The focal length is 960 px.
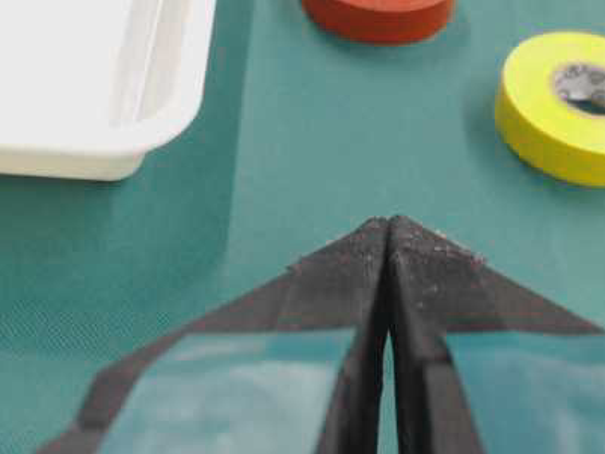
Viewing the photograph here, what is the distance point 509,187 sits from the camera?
364mm

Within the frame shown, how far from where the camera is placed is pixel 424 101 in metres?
0.393

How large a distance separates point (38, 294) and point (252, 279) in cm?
6.9

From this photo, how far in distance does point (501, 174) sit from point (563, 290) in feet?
0.188

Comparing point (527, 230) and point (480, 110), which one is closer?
point (527, 230)

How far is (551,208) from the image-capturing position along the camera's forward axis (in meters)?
0.358

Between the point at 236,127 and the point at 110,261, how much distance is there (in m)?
0.079

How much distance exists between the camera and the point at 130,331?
308mm

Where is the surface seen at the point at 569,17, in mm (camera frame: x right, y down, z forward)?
(125, -98, 441)

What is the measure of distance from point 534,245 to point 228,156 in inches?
4.66

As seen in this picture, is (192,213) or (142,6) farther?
(142,6)

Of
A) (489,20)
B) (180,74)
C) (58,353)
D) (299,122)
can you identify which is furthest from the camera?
(489,20)

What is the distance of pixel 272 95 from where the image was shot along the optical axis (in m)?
0.388

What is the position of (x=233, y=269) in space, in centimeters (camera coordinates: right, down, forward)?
(-2.3, 1.4, 32.8)

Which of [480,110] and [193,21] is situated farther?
[480,110]

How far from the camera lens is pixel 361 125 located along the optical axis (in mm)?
380

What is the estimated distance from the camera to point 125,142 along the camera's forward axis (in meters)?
0.309

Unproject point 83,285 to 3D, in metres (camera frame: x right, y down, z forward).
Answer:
(-0.071, 0.019, 0.318)

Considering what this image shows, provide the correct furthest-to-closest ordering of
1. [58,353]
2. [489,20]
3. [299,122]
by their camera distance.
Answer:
[489,20] > [299,122] > [58,353]

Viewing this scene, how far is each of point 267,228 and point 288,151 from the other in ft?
0.131

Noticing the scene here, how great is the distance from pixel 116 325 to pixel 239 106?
4.42 inches

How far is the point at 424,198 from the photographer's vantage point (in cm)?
35.7

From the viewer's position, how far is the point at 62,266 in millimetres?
323
